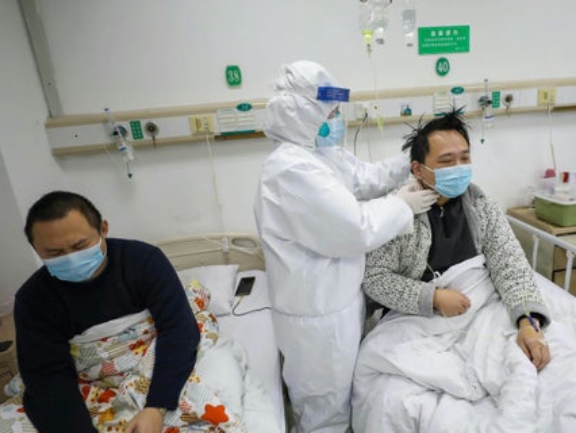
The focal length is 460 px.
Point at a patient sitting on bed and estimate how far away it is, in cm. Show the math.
Location: (454, 241)
Edge pixels: (411, 133), (538, 368)
Apparent size = √((538 − 411)² + (368 − 133)²) = 267 px
Real size ≈ 88.7 cm
Depth = focal length × real size / apparent size = 460 × 88.7 / 267 = 152.8 cm
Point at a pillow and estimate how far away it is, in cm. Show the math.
Location: (214, 284)
Edge pixels: (189, 268), (231, 298)
Apparent size = √((231 − 189)² + (298 − 268)²) = 52 px
Real size ≈ 21.4 cm
Depth = focal length × real size / apparent size = 460 × 21.4 / 52 = 189.3 cm
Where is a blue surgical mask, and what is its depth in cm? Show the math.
Location: (76, 264)
Edge pixels: (49, 272), (103, 256)
Apparent size = √((103 − 49)² + (272 − 256)²) = 56 px
Real size ≈ 14.8 cm
Depth = focal length × real size / apparent size = 460 × 14.8 / 56 = 121.6 cm
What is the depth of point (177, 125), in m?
1.932
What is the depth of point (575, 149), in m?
2.413
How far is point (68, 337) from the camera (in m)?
1.248
